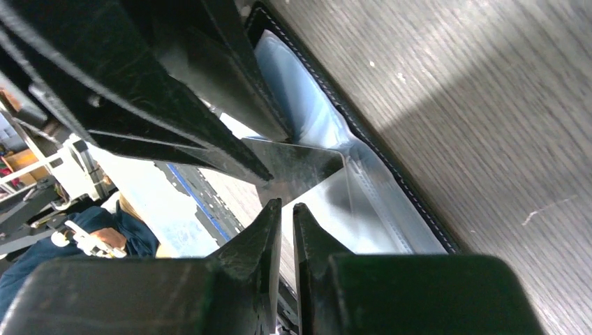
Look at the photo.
Q1. How far back from the lens is the spot at (364, 71) in mm?
A1. 116 mm

Q2. How far does the camera sit from the spot at (257, 209) in mm?
A2. 256 mm

Q3. What depth would a depth sensor at the camera report for the spot at (508, 181) in mm?
A3. 101 mm

